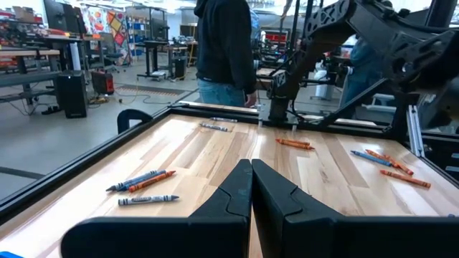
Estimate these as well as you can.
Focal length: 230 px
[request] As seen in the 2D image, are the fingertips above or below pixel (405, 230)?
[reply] Above
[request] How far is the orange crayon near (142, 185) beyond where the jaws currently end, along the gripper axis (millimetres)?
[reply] Around 251 millimetres
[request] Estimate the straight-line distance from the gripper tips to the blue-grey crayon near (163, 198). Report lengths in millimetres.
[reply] Around 305 millimetres
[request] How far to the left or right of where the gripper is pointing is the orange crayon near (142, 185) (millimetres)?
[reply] 166 millimetres left
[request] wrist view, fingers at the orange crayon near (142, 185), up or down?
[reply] Down
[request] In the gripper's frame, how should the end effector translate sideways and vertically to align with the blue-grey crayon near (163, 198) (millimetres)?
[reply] 121 millimetres left, 175 millimetres down
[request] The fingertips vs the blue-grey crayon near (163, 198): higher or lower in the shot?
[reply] Higher
